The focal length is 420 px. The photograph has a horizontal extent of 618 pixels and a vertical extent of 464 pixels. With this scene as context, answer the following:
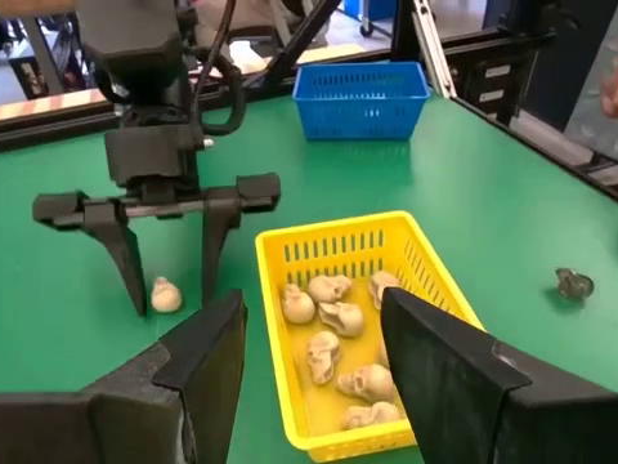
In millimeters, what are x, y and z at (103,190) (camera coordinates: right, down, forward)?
(-224, -46, 437)

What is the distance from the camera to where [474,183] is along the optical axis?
16.93 inches

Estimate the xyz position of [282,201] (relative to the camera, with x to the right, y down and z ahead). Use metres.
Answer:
(-0.027, -0.030, 0.415)

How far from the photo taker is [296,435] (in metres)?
0.18

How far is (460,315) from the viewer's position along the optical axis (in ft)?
0.80

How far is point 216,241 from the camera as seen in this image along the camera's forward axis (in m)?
0.29

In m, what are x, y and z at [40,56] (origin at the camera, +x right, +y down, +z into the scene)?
(-1.041, -0.683, 1.529)

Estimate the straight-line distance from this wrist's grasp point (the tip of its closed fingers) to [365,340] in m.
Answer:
0.18

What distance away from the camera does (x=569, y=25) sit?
0.71 m

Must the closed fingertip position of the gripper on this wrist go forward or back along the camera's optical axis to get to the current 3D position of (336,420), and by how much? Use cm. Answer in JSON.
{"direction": "forward", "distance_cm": 13.2}

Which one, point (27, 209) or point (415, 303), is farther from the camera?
point (27, 209)

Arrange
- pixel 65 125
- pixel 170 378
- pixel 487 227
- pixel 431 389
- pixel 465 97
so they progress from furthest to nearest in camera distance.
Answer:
pixel 465 97 > pixel 65 125 > pixel 487 227 > pixel 431 389 > pixel 170 378

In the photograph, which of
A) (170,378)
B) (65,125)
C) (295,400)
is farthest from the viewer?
(65,125)

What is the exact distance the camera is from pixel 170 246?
367mm

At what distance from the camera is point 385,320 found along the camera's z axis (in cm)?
10.4

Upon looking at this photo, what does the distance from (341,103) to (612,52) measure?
168.8cm

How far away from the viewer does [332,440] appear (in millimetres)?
182

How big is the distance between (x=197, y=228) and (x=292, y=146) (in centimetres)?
17.5

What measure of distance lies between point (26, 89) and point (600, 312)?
2614mm

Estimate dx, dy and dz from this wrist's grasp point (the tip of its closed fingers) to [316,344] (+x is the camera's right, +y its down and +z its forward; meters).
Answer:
(0.003, 0.052, 0.156)

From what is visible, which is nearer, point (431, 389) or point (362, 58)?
point (431, 389)

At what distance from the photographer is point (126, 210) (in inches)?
11.25

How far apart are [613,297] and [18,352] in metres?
0.43

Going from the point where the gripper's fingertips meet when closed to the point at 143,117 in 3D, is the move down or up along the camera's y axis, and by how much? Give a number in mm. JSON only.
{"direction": "up", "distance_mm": 95}

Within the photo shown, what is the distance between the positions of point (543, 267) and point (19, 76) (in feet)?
8.42

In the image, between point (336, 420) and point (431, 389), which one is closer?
point (431, 389)

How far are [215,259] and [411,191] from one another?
220mm
